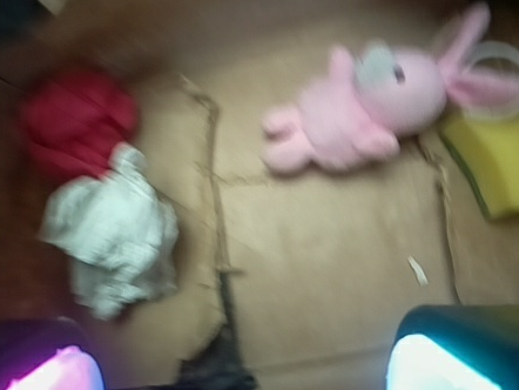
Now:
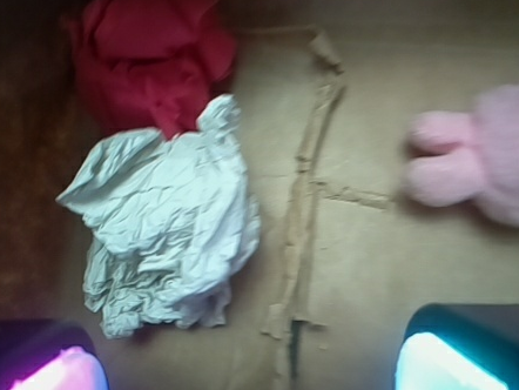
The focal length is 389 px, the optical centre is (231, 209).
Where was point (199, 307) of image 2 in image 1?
[155, 282]
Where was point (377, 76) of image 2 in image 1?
[238, 92]
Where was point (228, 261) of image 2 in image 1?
[158, 248]
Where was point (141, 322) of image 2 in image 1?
[122, 303]
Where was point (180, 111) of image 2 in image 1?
[106, 159]
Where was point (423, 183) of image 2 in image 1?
[276, 162]
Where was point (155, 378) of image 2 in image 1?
[143, 337]
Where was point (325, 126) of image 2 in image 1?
[211, 137]
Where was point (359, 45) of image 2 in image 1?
[221, 72]
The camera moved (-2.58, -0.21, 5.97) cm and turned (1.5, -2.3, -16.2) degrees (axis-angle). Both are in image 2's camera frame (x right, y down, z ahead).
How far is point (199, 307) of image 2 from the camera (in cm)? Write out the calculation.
Same point in image 1: (155, 282)
Lens distortion: small
Without the rotation = (155, 282) rotated by (-1.5, 2.3, 16.2) degrees = (152, 270)
Disparity in x = 152 - 199 = -47 px
Pixels from centre = 152 - 231 = -79 px
Depth = (focal length * move right - pixels from centre * move ahead) / disparity = (389 * (-2.58) - (-79) * 5.97) / (-47) = (-1003.62 - (-471.63)) / (-47) = -531.99 / (-47) = 11.3 cm
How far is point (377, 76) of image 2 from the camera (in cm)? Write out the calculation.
Same point in image 1: (238, 92)
Lens distortion: small
Without the rotation = (238, 92) rotated by (-1.5, 2.3, 16.2) degrees = (284, 111)
Disparity in x = 284 - 377 = -93 px
Pixels from centre = 284 - 231 = 53 px
Depth = (focal length * move right - pixels from centre * move ahead) / disparity = (389 * (-2.58) - 53 * 5.97) / (-93) = (-1003.62 - 316.41) / (-93) = -1320.03 / (-93) = 14.2 cm
